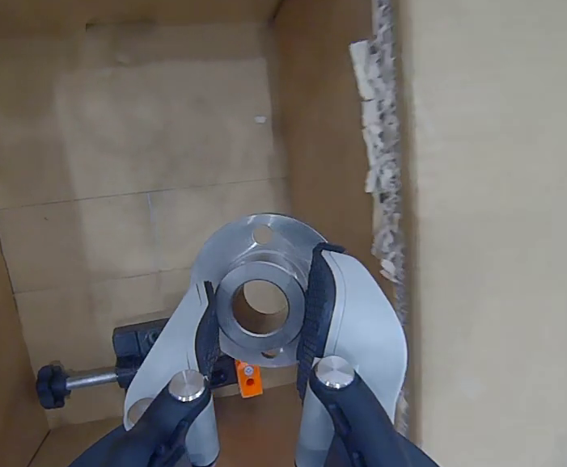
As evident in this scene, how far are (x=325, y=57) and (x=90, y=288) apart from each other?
9.11 inches

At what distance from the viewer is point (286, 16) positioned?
270 millimetres

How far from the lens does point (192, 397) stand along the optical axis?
0.266ft

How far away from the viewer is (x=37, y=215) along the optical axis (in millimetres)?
276

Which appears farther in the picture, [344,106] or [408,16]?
[344,106]

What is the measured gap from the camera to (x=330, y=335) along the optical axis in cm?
9.5

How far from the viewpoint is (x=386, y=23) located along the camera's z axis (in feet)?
0.536

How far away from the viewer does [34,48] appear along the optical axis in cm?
26.7

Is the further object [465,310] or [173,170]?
[173,170]

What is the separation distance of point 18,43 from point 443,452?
0.362 metres

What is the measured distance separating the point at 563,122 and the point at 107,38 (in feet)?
0.919

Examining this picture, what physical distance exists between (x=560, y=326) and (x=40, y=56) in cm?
34.9

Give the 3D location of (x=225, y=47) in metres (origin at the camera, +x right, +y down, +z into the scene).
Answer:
(-0.045, -0.136, 0.300)

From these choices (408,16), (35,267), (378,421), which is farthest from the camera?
(35,267)

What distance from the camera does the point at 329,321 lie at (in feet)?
0.318

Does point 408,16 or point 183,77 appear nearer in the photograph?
point 408,16

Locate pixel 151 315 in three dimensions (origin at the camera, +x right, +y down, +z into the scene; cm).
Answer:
(-10.6, 7.1, 30.2)

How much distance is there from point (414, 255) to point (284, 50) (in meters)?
0.188

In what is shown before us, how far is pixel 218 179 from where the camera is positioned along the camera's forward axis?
306mm

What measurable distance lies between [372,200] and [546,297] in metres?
0.085

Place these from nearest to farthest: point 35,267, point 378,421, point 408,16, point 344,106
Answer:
point 378,421 < point 408,16 < point 344,106 < point 35,267

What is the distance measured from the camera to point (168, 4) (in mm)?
256

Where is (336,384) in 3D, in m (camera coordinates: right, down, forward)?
(0.011, 0.034, 0.082)
